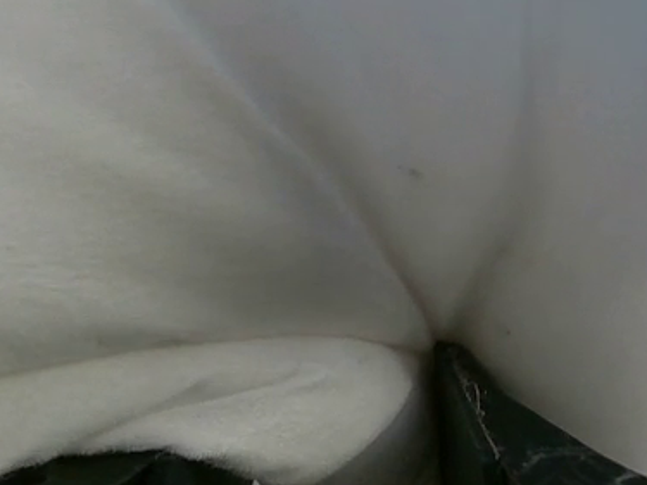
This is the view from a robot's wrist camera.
**Question:** What is the depth value of point (223, 28)? (Unit: millimetres)
**Answer:** Roughly 114 millimetres from the viewpoint.

**Question:** Kindly provide the distance between point (223, 28) and point (456, 113). (Unit: millimetres)
**Answer:** Best guess: 45 millimetres.

**Question:** Point (406, 178) and point (107, 418): which of them is farther from the lens?
**Answer:** I'd go with point (406, 178).

**Question:** Work out how far point (456, 113) is from the camera's viewpoint. (Unit: millimetres)
**Answer:** 129 millimetres or so.

**Question:** Less than 150 millimetres between the lens and point (35, 273)? (Y/N)
**Answer:** Y

**Question:** From the camera's point of view, is point (192, 182) more than 230 millimetres away? (Y/N)
**Answer:** N

